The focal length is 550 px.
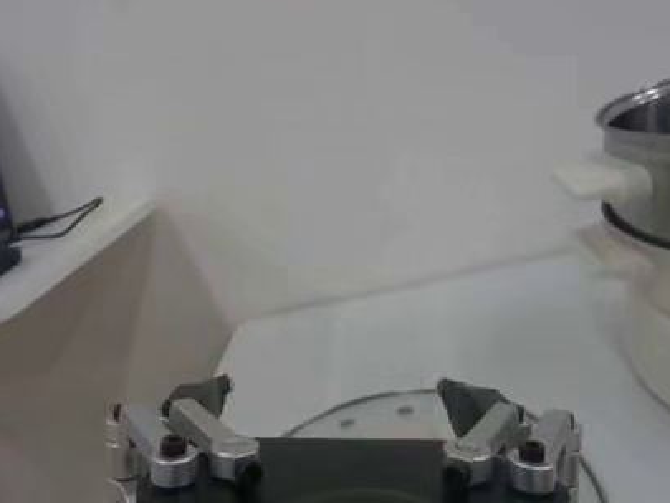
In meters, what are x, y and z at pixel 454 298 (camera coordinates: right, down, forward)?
(0.149, 0.059, 0.689)

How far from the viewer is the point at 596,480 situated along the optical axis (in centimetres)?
37.9

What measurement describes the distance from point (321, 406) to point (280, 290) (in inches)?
10.12

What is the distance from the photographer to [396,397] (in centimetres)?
52.4

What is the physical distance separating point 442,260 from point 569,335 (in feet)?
0.738

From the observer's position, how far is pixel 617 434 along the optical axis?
16.47 inches

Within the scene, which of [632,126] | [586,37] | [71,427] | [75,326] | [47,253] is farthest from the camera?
[71,427]

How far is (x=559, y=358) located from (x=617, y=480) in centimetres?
15.5

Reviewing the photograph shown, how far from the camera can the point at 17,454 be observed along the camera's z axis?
2.995 feet

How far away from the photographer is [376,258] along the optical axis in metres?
0.752

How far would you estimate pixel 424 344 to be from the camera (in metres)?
0.609

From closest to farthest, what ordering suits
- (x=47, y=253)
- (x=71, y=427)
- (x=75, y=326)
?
(x=47, y=253) < (x=75, y=326) < (x=71, y=427)

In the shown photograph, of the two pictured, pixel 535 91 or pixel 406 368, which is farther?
pixel 535 91

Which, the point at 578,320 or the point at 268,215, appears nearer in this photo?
the point at 578,320

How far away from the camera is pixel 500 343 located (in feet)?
1.883

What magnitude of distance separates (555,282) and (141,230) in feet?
1.810

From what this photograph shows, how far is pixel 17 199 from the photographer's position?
756 millimetres

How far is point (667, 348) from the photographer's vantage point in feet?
1.306

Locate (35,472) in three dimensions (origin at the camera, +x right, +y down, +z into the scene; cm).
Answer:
(-52.3, 38.5, 92.3)

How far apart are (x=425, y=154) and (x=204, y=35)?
315mm

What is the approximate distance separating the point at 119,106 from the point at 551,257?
0.601 meters

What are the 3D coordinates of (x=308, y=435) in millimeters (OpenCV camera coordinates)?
(-25, 172, 507)
